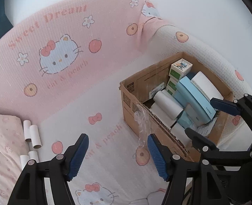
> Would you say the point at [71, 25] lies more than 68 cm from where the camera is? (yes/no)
no
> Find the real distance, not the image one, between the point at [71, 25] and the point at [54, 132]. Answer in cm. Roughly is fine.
46 cm
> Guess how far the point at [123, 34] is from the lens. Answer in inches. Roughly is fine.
19 in
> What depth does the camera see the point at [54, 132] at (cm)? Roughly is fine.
37 cm
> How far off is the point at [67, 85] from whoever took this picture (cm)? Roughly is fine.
47 cm
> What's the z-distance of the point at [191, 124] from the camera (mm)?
325 mm
